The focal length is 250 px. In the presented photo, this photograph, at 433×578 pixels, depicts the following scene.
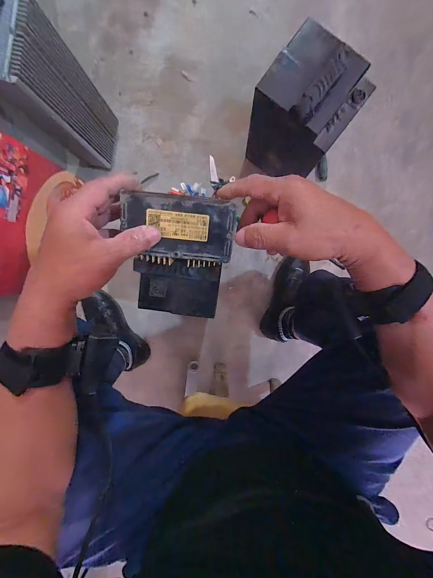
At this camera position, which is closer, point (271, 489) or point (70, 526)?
point (70, 526)

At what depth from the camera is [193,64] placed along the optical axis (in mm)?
675

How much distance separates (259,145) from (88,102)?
38.9 cm

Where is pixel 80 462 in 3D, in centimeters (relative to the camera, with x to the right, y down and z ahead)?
(-17.0, 21.7, 30.7)

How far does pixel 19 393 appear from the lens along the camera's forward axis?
0.21 m

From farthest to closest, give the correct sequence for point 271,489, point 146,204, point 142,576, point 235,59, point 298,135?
point 235,59, point 298,135, point 271,489, point 142,576, point 146,204

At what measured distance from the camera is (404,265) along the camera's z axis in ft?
0.73

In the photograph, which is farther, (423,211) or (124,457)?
(423,211)

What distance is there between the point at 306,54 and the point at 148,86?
1.514ft

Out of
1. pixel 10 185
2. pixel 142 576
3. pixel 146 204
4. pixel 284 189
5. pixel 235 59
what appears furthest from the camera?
pixel 235 59

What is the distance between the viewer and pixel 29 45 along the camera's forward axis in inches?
14.93

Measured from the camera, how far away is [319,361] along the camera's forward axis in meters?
0.41

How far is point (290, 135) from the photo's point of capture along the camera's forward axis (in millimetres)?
502

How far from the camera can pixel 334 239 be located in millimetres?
224

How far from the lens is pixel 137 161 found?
695 millimetres

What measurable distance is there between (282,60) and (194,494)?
72.7 centimetres

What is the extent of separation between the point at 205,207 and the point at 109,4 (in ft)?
2.72

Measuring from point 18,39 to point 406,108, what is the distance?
0.91 metres

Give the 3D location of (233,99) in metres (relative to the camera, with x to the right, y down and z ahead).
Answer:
(0.049, -0.535, 0.694)

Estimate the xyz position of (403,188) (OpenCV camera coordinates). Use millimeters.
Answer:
(548, -294, 717)

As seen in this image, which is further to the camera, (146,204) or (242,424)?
(242,424)

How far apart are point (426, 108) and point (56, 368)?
106.8cm

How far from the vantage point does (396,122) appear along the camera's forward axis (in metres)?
0.71
